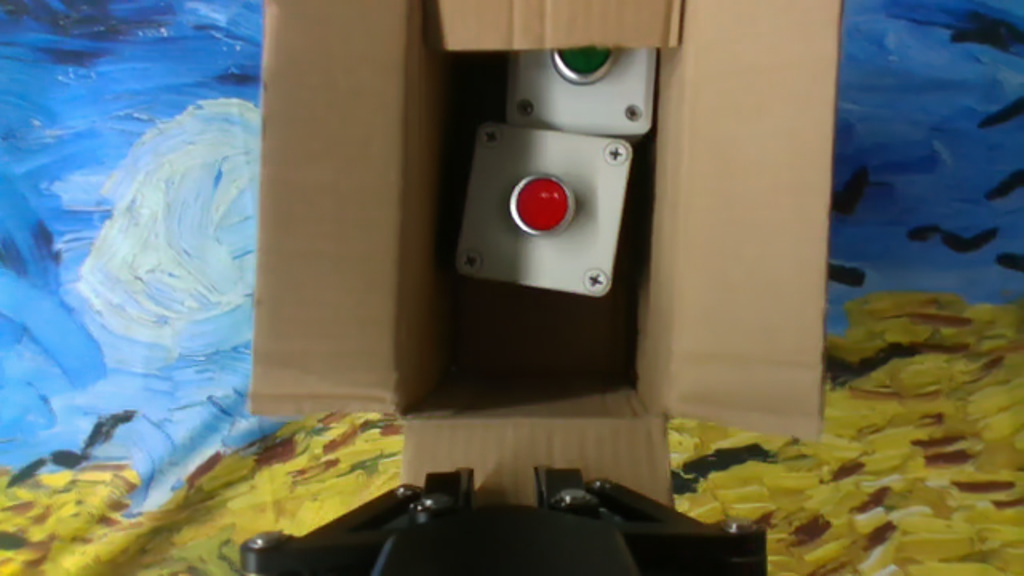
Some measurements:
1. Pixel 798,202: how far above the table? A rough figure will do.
roughly 0.16 m
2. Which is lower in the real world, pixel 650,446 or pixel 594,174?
pixel 594,174
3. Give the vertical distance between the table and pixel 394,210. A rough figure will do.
roughly 0.14 m
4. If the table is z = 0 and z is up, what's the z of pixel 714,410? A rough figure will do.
roughly 0.15 m
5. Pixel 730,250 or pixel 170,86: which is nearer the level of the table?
pixel 170,86
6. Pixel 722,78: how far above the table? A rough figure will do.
roughly 0.14 m
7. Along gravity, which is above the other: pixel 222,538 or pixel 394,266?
pixel 394,266
